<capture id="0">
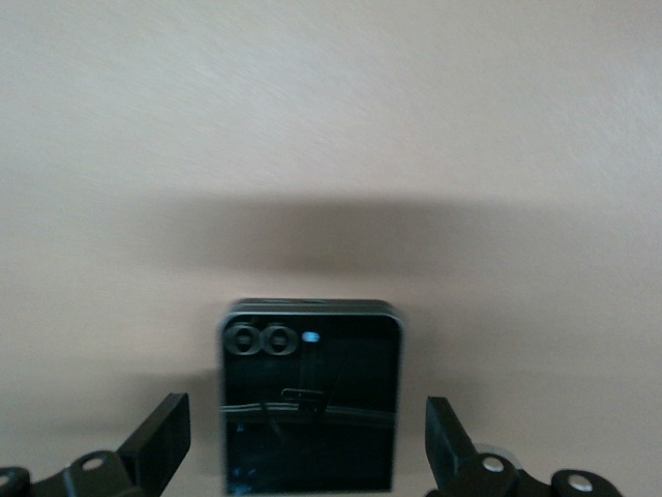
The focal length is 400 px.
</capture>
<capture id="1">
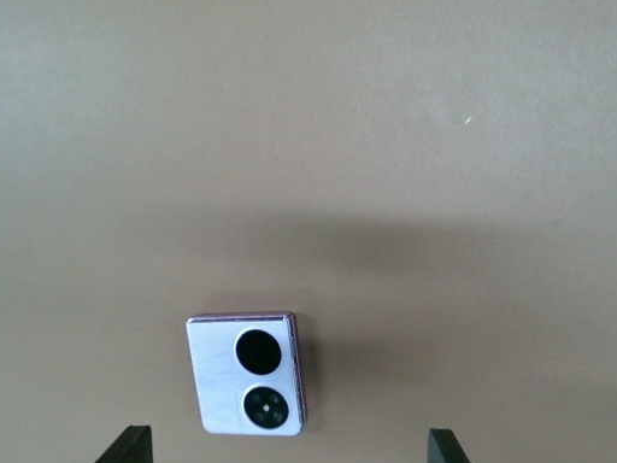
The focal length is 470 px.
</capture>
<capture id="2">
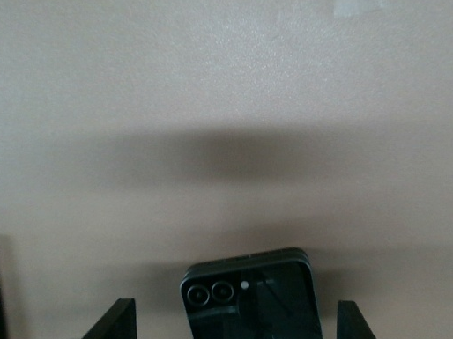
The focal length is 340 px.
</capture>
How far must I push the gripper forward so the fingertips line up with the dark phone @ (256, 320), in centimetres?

1.6 centimeters ahead.

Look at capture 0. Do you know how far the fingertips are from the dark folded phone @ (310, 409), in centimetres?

0.9 centimeters, roughly.

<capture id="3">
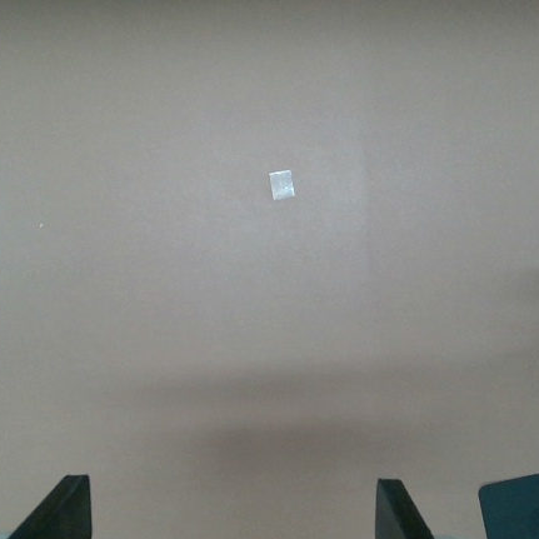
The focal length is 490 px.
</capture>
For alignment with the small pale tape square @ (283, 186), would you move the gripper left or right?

Right, that's it.

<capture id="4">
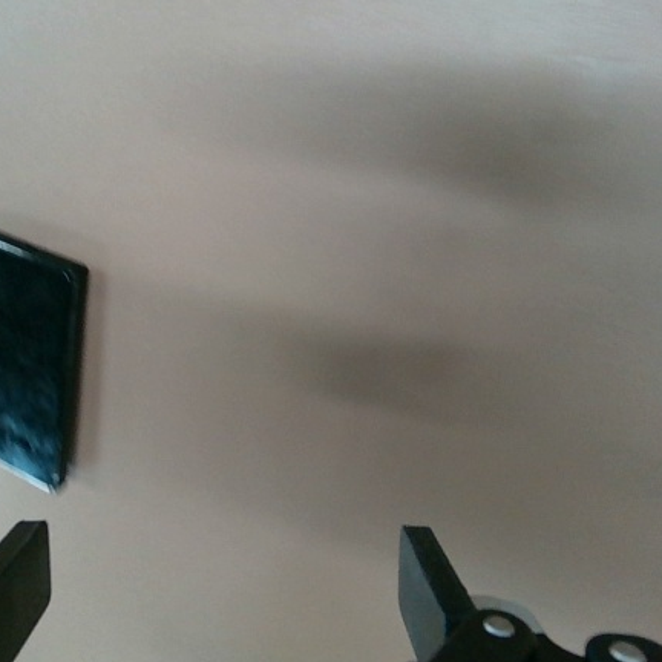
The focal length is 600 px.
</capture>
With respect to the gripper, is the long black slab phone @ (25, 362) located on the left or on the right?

For the long black slab phone @ (25, 362), it's left.

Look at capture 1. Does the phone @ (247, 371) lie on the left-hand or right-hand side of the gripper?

Pretty sure it's left.

